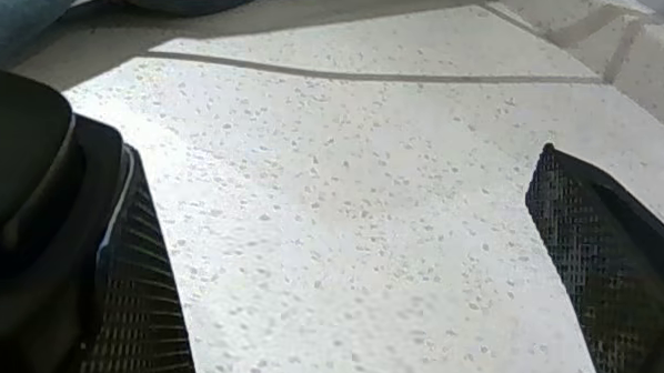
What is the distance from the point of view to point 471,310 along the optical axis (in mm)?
316

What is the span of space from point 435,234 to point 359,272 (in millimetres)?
49

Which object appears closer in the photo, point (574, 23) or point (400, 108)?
point (400, 108)

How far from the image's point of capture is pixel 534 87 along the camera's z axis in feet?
1.542

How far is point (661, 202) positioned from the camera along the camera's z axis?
15.64 inches

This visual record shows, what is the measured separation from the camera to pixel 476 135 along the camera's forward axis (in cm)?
41.8

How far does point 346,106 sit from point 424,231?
3.95 inches

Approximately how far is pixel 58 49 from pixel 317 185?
0.166m

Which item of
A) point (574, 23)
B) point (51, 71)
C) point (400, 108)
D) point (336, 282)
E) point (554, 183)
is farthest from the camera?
point (574, 23)

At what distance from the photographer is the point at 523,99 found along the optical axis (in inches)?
17.96

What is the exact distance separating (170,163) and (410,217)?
11.7 cm

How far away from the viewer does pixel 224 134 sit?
367 mm

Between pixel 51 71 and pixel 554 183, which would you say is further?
pixel 51 71

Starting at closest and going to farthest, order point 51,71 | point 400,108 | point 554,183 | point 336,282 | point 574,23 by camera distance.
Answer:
point 554,183 → point 336,282 → point 51,71 → point 400,108 → point 574,23

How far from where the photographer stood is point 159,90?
37.9 cm

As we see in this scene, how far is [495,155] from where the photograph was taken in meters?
0.406

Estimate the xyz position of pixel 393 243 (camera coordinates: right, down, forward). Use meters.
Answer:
(0.027, 0.026, 0.338)

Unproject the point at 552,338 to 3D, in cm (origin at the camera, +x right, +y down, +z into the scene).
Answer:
(8.9, 6.2, 31.3)

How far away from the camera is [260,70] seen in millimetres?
419

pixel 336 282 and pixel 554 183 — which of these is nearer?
pixel 554 183

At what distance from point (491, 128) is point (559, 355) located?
0.157m

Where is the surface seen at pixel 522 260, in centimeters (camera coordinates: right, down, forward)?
(8.5, 3.4, 34.7)
